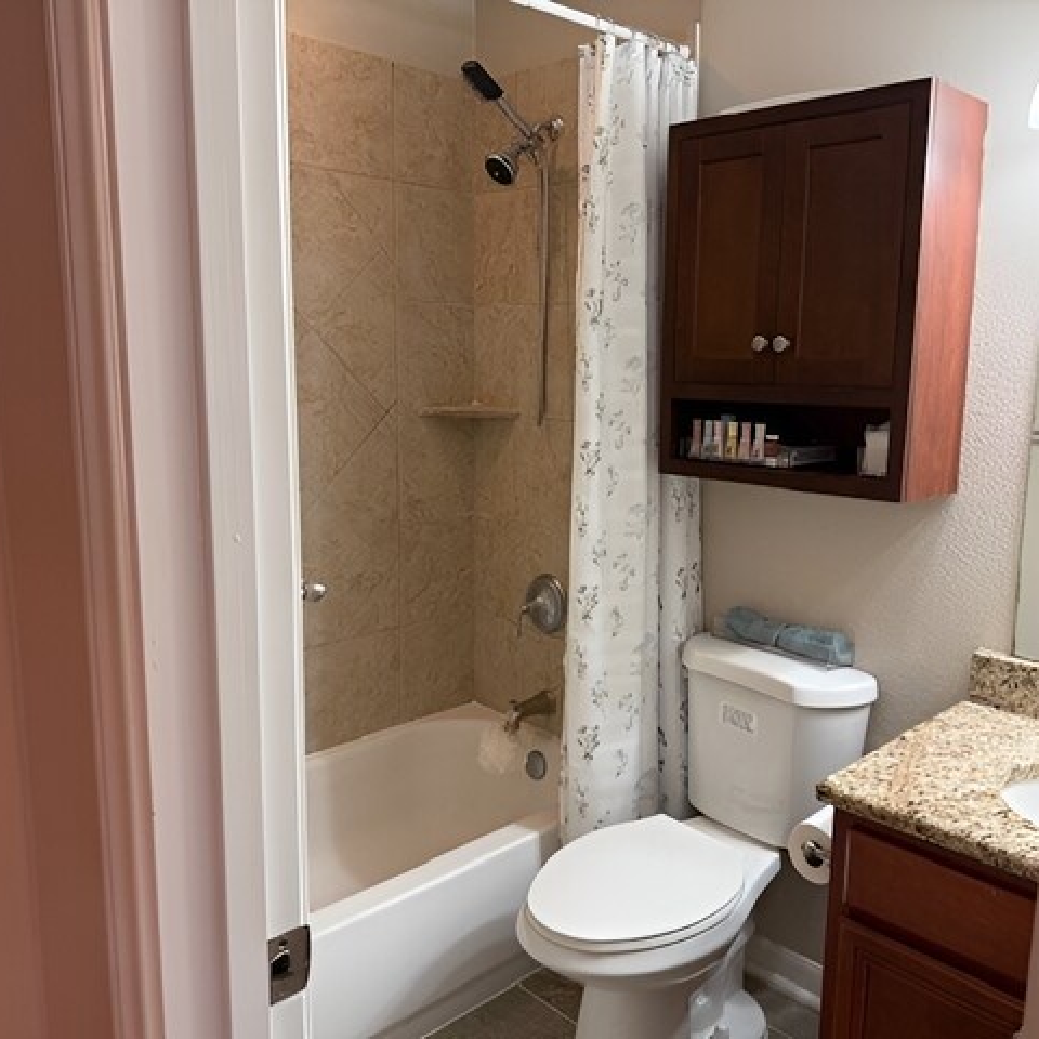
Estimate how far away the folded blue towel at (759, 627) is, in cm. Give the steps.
Edge pixels: (723, 617), (781, 640)
Actual size ≈ 14.1 cm
Size in the image = √((781 - 723)² + (640 - 617)²) = 62 px
Focal length ≈ 970 px
Distance = focal length · actual size / size in the image = 970 · 14.1 / 62 = 220.6 cm
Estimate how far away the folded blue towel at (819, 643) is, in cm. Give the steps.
Edge pixels: (776, 636), (854, 653)
Actual size ≈ 17.0 cm
Size in the image = √((854 - 776)² + (653 - 636)²) = 80 px
Distance = focal length · actual size / size in the image = 970 · 17.0 / 80 = 206.1 cm
